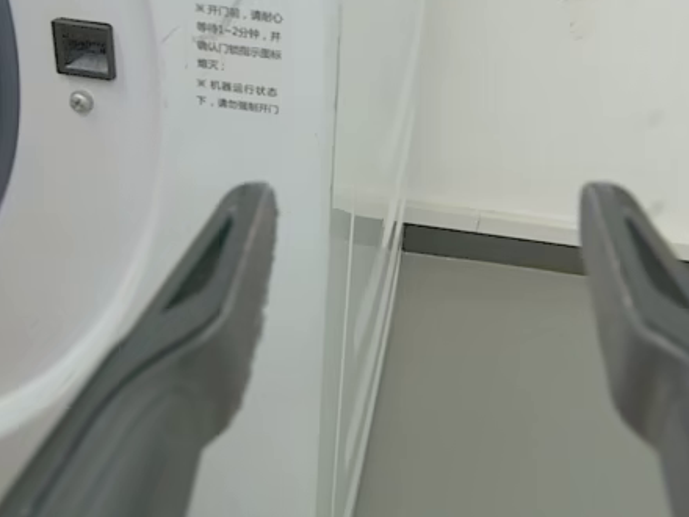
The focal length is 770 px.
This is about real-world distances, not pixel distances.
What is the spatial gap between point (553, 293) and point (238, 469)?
0.665 m

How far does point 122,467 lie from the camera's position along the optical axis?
76 mm

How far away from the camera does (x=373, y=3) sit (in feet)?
1.058

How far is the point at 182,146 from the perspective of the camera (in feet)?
0.939

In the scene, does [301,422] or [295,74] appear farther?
[301,422]

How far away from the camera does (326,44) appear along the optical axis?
25.4 centimetres

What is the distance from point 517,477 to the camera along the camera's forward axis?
739mm

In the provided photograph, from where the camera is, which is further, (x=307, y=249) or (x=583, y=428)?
(x=583, y=428)

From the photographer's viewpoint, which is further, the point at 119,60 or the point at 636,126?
the point at 636,126

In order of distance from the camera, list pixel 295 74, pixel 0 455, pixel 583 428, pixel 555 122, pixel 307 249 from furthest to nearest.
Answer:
pixel 555 122, pixel 583 428, pixel 0 455, pixel 307 249, pixel 295 74

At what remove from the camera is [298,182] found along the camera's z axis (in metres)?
0.287

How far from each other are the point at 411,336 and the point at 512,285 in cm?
16.6

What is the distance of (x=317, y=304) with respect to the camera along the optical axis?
0.320 meters

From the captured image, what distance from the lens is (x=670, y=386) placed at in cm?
8.3

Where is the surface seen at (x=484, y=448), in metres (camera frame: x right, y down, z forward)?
(0.138, 0.184, 0.768)

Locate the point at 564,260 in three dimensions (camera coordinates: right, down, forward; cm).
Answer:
(28.7, 0.3, 99.3)

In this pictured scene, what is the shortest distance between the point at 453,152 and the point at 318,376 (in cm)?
63.7

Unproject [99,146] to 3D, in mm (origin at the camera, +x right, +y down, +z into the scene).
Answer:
(-98, -46, 316)

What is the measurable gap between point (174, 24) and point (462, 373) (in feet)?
2.146

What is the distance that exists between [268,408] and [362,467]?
40.5 centimetres

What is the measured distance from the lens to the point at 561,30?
32.33 inches

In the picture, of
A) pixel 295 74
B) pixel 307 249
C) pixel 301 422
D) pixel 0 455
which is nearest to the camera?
pixel 295 74

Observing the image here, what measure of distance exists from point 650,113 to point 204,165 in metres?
0.706
